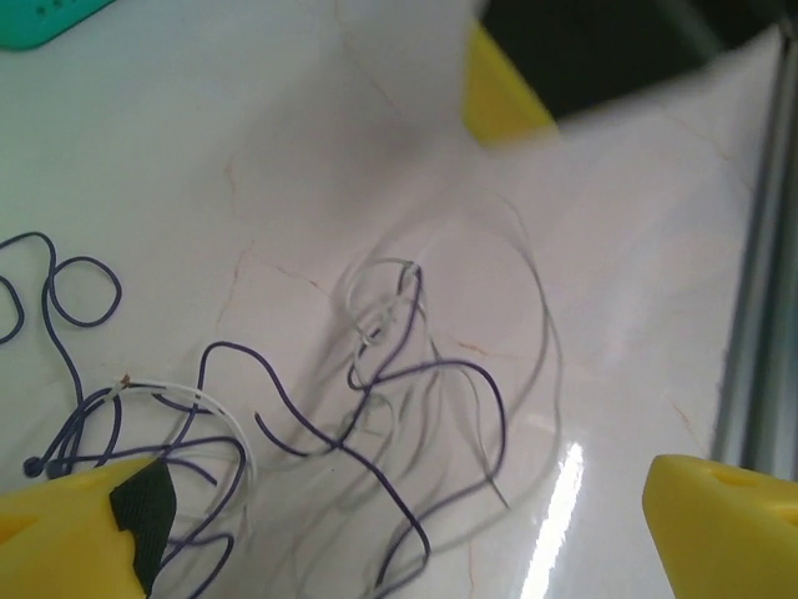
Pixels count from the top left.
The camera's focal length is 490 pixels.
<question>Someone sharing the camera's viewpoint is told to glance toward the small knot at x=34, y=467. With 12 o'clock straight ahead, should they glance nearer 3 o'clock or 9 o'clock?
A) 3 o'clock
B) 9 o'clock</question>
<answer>B</answer>
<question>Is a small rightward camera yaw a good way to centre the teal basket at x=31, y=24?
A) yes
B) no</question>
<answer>B</answer>
